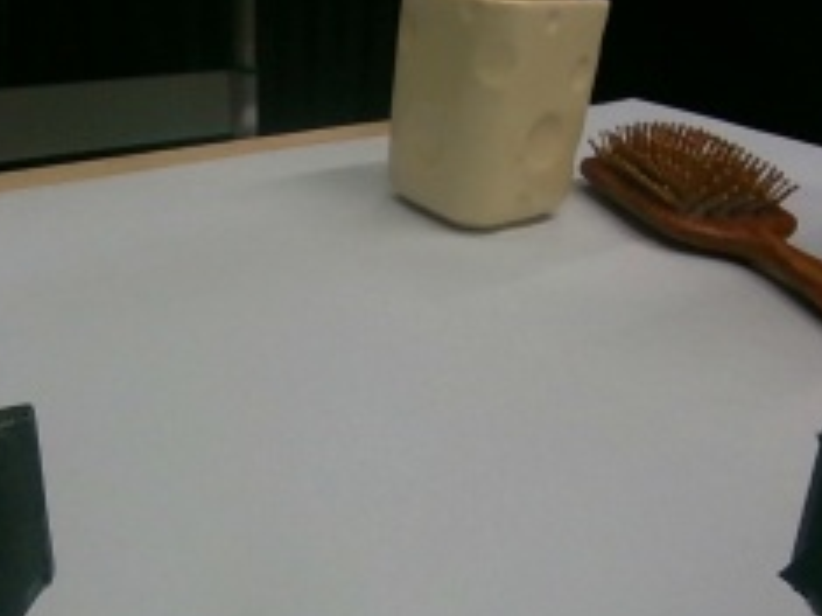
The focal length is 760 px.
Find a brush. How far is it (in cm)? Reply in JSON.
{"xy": [701, 190], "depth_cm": 40.1}
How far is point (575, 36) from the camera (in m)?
0.365
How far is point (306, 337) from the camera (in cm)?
30.3
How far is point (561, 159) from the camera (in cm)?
40.4
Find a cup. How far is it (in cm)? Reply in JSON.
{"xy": [494, 47], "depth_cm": 34.8}
